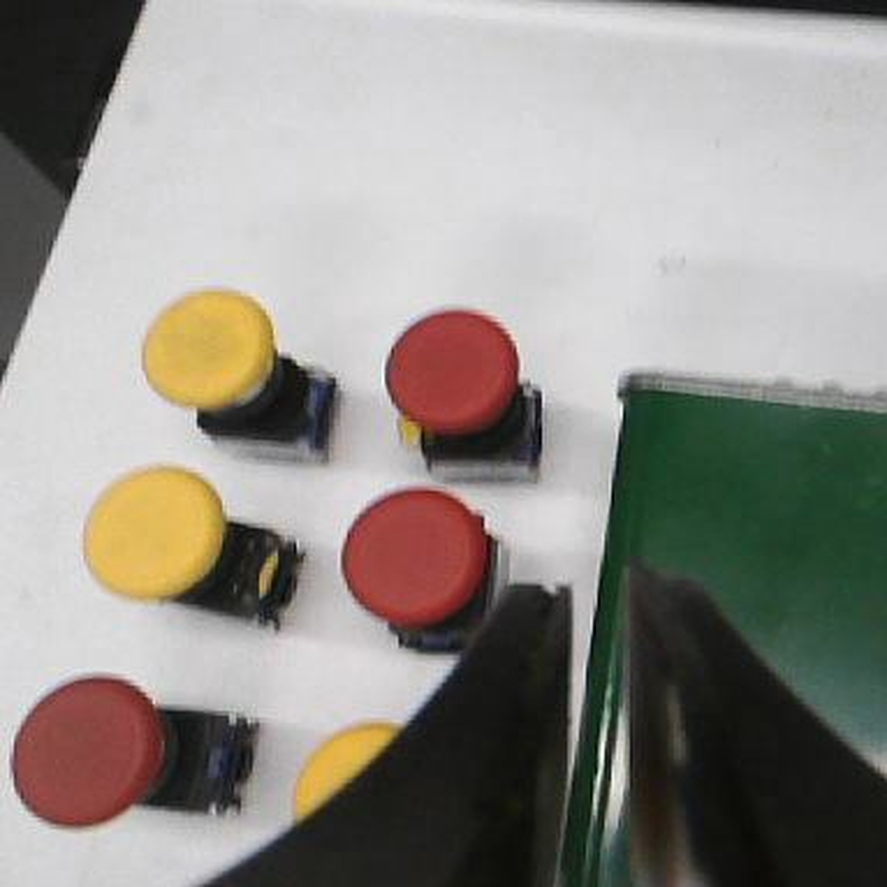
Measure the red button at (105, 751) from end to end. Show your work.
Physical span ≈ 3.7 cm
Opposite edges: (15, 751), (163, 751)
Span in pixels = 163 − 15 = 148 px
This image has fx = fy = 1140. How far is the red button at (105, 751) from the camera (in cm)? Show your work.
Depth = focal length × physical span / span in pixels = 1140 × 3.7 / 148 = 28.5 cm
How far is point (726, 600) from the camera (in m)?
0.30
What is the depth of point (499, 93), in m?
0.44
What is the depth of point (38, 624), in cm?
37.7
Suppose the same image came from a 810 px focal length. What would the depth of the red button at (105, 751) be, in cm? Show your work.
Depth = focal length × physical span / span in pixels = 810 × 3.7 / 148 = 20.2 cm
